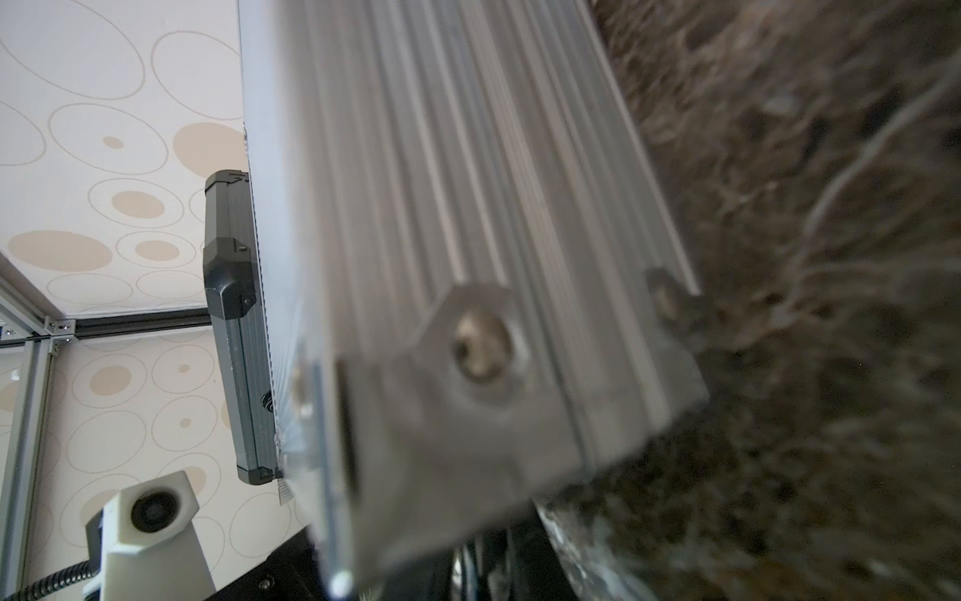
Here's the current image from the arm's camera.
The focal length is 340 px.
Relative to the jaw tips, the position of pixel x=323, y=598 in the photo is lower.
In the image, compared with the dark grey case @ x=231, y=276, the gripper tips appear lower.
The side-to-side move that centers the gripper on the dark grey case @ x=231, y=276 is 208 millimeters to the left.
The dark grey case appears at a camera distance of 281 millimeters.
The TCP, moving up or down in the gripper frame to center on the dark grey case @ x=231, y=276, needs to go 22 millimeters down.
